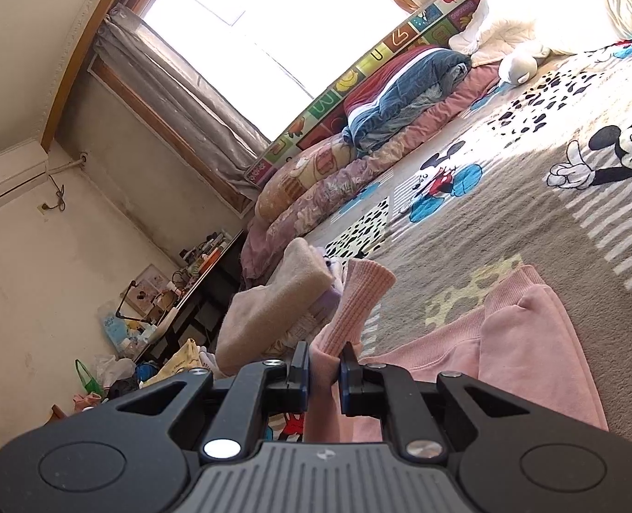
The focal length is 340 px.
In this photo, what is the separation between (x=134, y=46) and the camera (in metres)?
1.510

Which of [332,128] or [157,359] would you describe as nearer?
[157,359]

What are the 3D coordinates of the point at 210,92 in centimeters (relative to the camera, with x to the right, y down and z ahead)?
(-56.8, -88.7, 164.9)

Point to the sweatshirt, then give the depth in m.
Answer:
(526,340), 0.234 m

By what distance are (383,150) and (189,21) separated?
1.395m

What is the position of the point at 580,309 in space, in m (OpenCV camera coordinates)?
(0.224, 0.043, 0.226)

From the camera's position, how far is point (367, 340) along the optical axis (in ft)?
1.522

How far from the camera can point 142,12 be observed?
59.49 inches

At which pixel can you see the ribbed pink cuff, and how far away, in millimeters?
[365, 293], 125 millimeters

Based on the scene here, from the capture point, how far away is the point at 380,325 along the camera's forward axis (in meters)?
0.471

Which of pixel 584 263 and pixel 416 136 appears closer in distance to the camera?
pixel 584 263

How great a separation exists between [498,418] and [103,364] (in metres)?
1.735

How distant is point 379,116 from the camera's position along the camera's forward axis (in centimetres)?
117.7

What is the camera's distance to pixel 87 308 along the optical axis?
1694 mm

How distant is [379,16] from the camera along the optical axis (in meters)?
1.363

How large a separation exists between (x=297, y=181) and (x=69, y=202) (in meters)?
1.748

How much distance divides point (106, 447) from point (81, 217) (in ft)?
8.335

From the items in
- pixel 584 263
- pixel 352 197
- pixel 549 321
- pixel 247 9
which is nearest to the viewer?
pixel 549 321

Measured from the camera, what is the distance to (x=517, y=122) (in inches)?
23.45

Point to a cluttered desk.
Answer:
(174,298)
